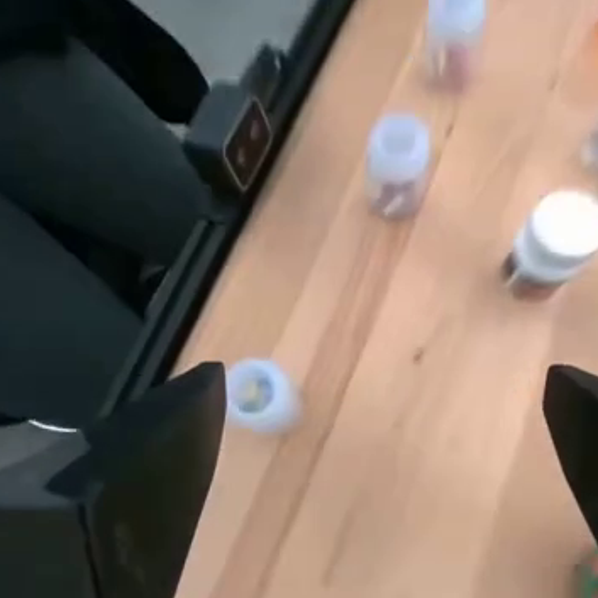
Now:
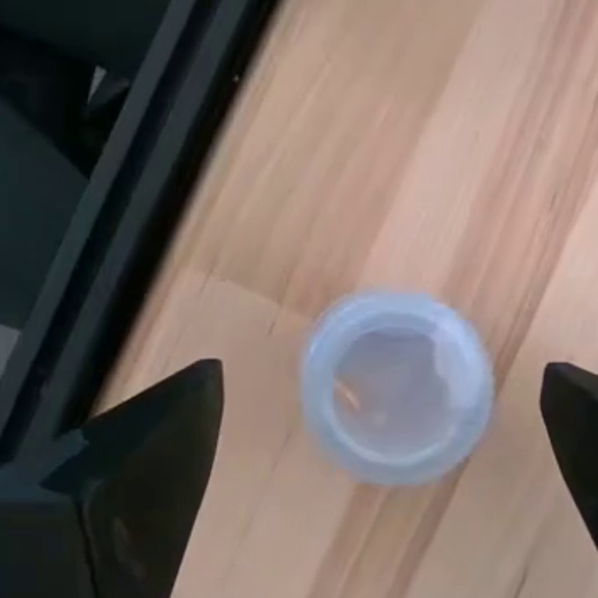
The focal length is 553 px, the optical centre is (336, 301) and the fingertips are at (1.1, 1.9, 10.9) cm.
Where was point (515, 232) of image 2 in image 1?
[338, 349]
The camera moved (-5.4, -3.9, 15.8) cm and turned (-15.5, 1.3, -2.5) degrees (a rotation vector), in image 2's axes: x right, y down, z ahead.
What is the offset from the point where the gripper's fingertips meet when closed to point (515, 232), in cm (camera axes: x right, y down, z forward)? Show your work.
Same point in image 1: (338, 349)
Lens distortion: small
With the camera's turn undone = (338, 349) rotated by (15.5, -1.3, 2.5) degrees = (327, 198)
Disparity in x = 327 - 515 = -188 px
Pixels from centre = 327 - 336 = -9 px
Depth = (focal length · move right - pixels from centre · move ahead) / disparity = (553 · (-5.4) - (-9) · 15.8) / (-188) = (-2986.2 - (-142.2)) / (-188) = -2844 / (-188) = 15.1 cm
Right of the camera = (x - centre x) · depth / focal length = (515 - 336) · 15.1 / 553 = 4.9 cm
Down from the camera = (y - centre y) · depth / focal length = (232 - 301) · 15.1 / 553 = -1.9 cm
Offset = (right, down, depth) - fingertips = (4.9, -1.9, 15.1) - (1.1, 1.9, 10.9) = (3.8, -3.8, 4.2) cm
If I closed now, would that point be between the fingertips? no
